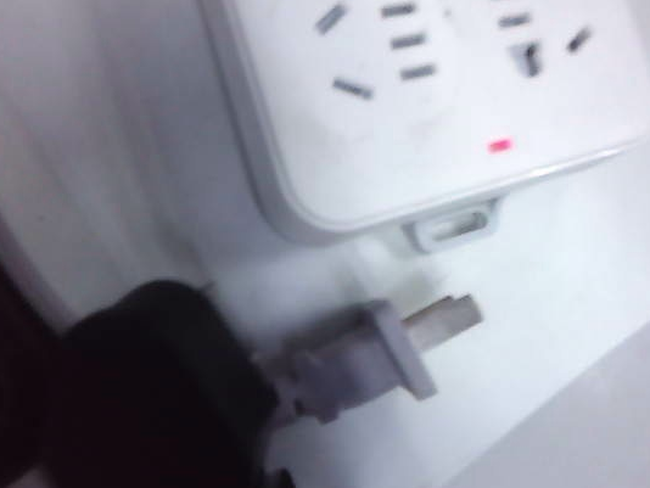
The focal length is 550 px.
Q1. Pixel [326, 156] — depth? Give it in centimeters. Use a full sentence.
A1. In camera coordinates, pixel [326, 156] has a depth of 10.1 centimeters.

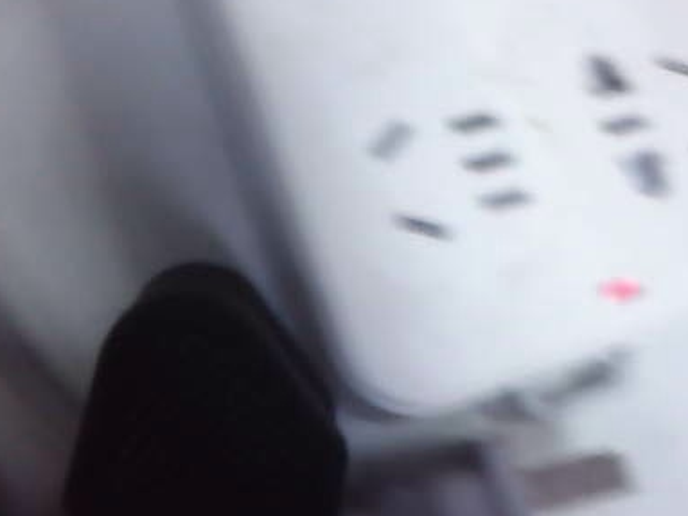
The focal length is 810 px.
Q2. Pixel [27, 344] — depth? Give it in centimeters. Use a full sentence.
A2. In camera coordinates, pixel [27, 344] has a depth of 13.0 centimeters.

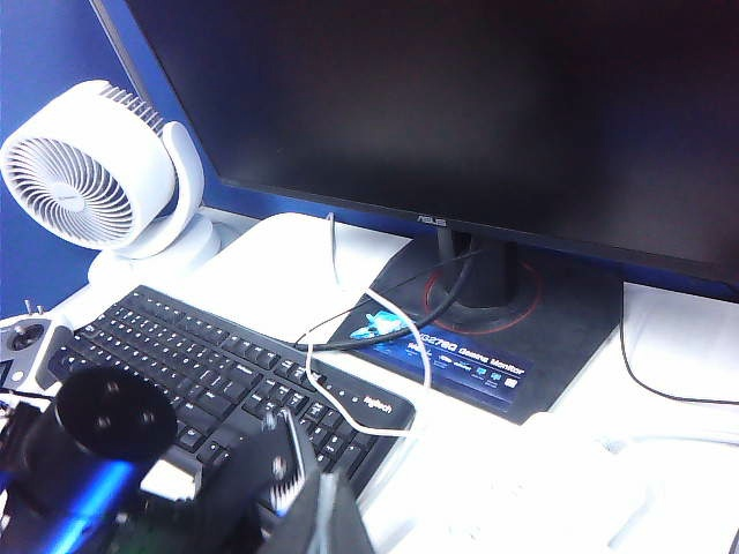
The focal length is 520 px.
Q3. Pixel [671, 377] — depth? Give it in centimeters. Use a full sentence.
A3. In camera coordinates, pixel [671, 377] has a depth of 44.1 centimeters.

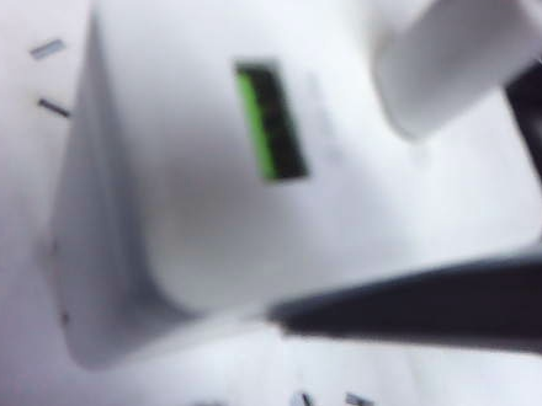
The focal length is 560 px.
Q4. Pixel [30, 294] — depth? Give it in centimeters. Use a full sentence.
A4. In camera coordinates, pixel [30, 294] has a depth of 11.6 centimeters.

